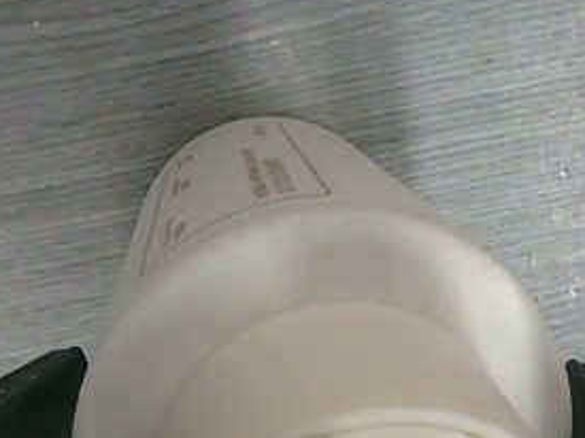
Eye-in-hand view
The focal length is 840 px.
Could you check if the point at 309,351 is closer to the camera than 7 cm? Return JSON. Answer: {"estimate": false}
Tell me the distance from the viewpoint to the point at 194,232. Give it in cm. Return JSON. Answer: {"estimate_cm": 11.7}
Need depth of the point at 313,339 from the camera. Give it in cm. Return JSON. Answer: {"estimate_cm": 9.0}
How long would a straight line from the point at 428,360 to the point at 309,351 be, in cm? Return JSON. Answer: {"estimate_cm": 1.3}
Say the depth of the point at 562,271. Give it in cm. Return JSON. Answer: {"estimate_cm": 23.8}
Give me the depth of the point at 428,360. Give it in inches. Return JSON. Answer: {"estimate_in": 3.4}
